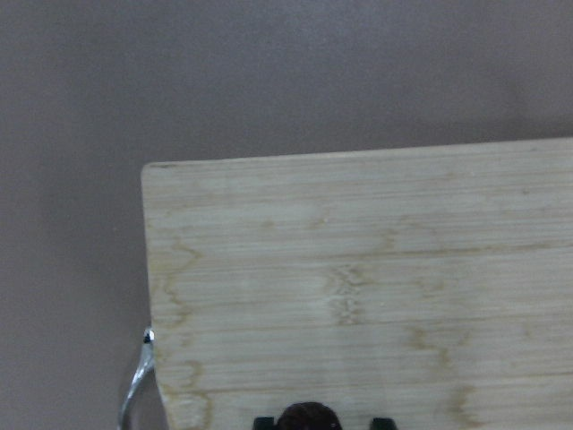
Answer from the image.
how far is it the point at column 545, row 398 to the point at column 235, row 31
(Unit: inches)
~7.2 in.
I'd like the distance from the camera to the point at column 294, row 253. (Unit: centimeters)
~15.0 cm.
